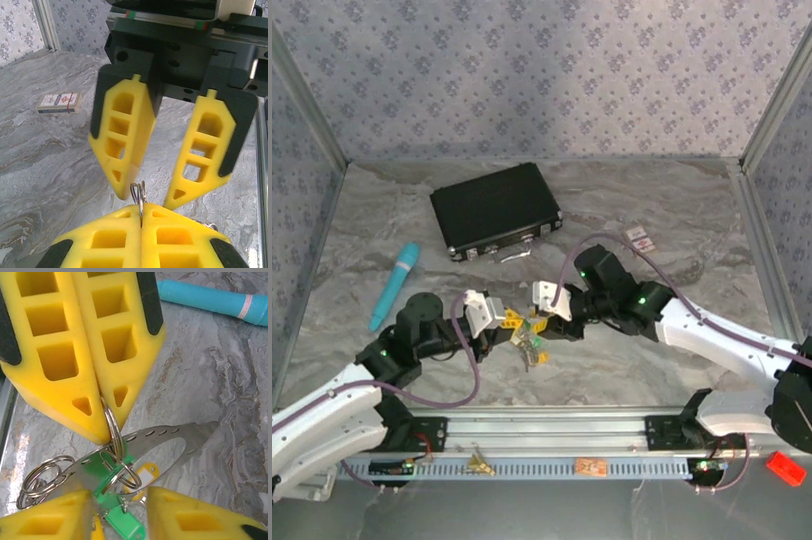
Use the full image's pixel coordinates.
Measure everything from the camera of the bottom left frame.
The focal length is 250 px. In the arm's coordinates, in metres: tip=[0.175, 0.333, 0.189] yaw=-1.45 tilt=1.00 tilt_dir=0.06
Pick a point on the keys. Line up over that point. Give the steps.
Keys: at (120, 523)
Where the gripper would land: (102, 535)
Error right in the image ≈ 0.016 m
Error up in the image ≈ 0.009 m
Image right, in the arm's axes = (cos(yaw), sin(yaw)) = (cos(-1.45), sin(-1.45)) = (0.121, -0.993)
Image up, in the arm's axes = (-sin(yaw), cos(yaw)) = (0.993, 0.121)
Move = error right × image right + error up × image up = 0.016 × (0.121, -0.993) + 0.009 × (0.993, 0.121) = (0.011, -0.015) m
Goal = tip + move = (0.175, 0.333) + (0.011, -0.015) = (0.186, 0.318) m
Length of the move = √(0.011² + (-0.015)²) = 0.019 m
Lined up to begin with (within 0.02 m)? 0.019 < 0.02, so yes
